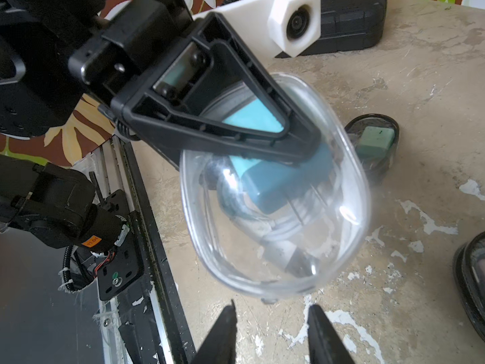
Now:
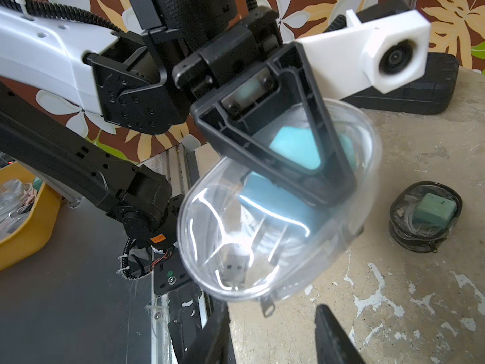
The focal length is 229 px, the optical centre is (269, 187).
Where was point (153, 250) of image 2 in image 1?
[93, 255]
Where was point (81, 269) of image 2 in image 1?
[19, 296]
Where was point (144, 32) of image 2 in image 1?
moved
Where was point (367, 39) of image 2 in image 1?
moved
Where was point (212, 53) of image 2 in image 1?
moved
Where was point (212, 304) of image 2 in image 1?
[167, 295]
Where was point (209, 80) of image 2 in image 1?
moved
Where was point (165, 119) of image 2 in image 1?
moved
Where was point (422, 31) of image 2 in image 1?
moved
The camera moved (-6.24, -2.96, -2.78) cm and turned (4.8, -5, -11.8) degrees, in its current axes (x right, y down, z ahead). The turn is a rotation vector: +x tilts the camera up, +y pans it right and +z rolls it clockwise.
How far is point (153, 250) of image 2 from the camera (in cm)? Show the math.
In image 1: (93, 255)
Lens distortion: small
With the camera's turn undone = (93, 255) rotated by (-4.8, 5, 11.8) degrees = (108, 237)
Disparity in x = 108 - 153 = -45 px
Pixels from centre = 108 - 269 = -161 px
Depth = (focal length * move right - pixels from centre * move ahead) / disparity = (229 * (-6.24) - (-161) * (-2.78)) / (-45) = (-1428.96 - 447.58) / (-45) = -1876.54 / (-45) = 41.7 cm
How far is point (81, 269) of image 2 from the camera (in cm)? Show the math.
In image 1: (19, 296)
Lens distortion: small, but non-square pixels can throw off triangulation
Estimated depth: about 46.2 cm
